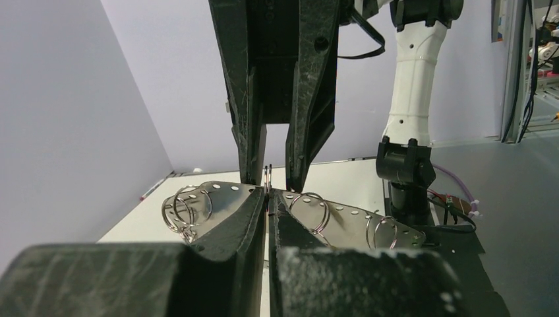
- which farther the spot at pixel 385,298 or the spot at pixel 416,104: spot at pixel 416,104
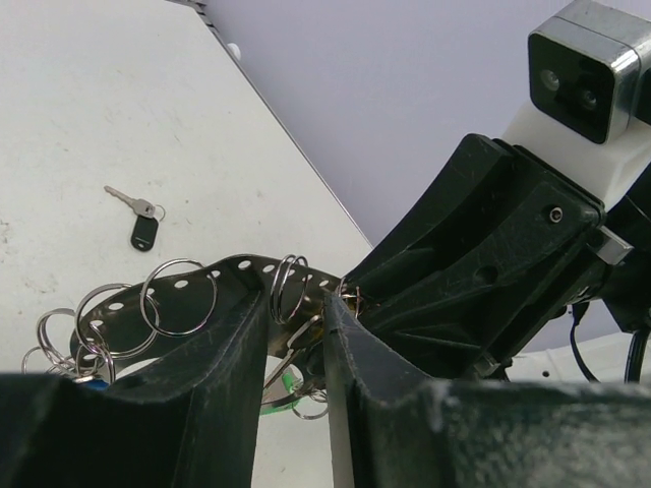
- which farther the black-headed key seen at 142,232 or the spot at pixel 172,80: spot at pixel 172,80
